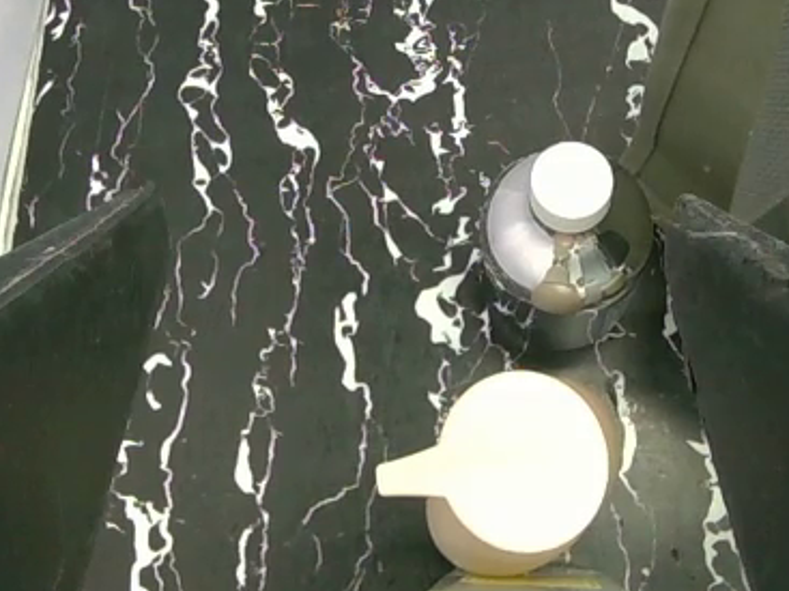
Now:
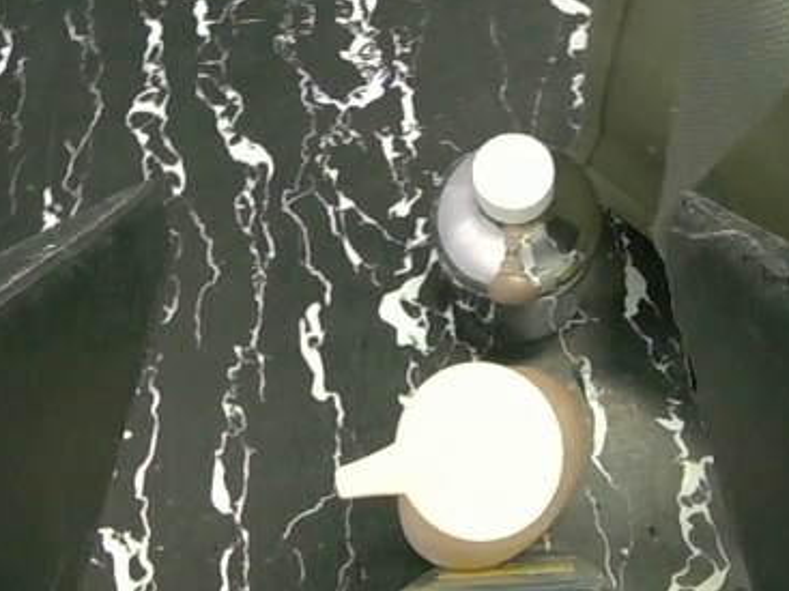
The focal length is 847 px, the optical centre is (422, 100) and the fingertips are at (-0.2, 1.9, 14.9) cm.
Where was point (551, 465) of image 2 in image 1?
[596, 485]
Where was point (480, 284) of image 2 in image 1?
[524, 290]
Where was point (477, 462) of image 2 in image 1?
[520, 473]
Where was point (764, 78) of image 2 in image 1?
out of view
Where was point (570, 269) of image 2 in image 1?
[617, 284]
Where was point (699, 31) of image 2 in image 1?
[788, 56]
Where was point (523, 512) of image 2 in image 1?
[563, 528]
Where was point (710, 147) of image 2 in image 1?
[787, 175]
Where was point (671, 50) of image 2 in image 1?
[750, 71]
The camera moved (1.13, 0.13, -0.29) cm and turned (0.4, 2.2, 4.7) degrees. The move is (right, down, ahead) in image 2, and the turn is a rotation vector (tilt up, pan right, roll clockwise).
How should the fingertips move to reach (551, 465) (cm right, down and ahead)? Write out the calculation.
In image 1: (596, 485)
Lens distortion: small
With the camera's turn undone = (596, 485) rotated by (-0.4, -2.2, -4.7) degrees = (594, 475)
Parallax in x = 594 - 551 = 43 px
Pixels from centre = 594 - 422 = 172 px
Depth = (focal length * move right - pixels from centre * move ahead) / parallax = (847 * 1.13 - 172 * (-0.29)) / 43 = (957.11 - (-49.88)) / 43 = 1006.99 / 43 = 23.4 cm
Right of the camera = (x - centre x) * depth / focal length = (551 - 422) * 23.4 / 847 = 3.6 cm
Down from the camera = (y - centre y) * depth / focal length = (465 - 100) * 23.4 / 847 = 10.1 cm
From the fingertips = (right, down, depth) - fingertips = (3.6, 10.1, 23.4) - (-0.2, 1.9, 14.9) = (3.8, 8.2, 8.5) cm
If I closed now, would that point be between the fingertips? no
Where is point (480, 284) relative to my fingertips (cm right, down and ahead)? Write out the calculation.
In image 1: (524, 290)
Lens distortion: small
With the camera's turn undone = (524, 290) rotated by (-0.4, -2.2, -4.7) degrees = (507, 288)
Parallax in x = 507 - 480 = 27 px
Pixels from centre = 507 - 422 = 85 px
Depth = (focal length * move right - pixels from centre * move ahead) / parallax = (847 * 1.13 - 85 * (-0.29)) / 27 = (957.11 - (-24.65)) / 27 = 981.76 / 27 = 36.4 cm
Right of the camera = (x - centre x) * depth / focal length = (480 - 422) * 36.4 / 847 = 2.5 cm
Down from the camera = (y - centre y) * depth / focal length = (284 - 100) * 36.4 / 847 = 7.9 cm
From the fingertips = (right, down, depth) - fingertips = (2.5, 7.9, 36.4) - (-0.2, 1.9, 14.9) = (2.7, 6.0, 21.5) cm
If I closed now, would that point be between the fingertips? no
